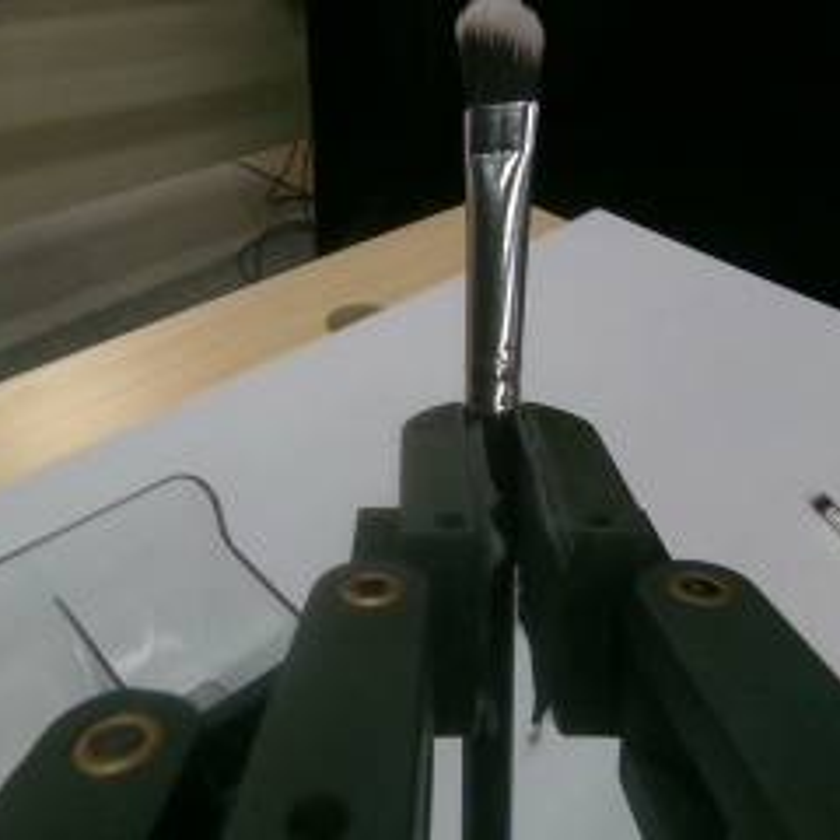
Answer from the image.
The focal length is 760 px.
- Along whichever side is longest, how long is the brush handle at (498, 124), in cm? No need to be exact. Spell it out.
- Four centimetres
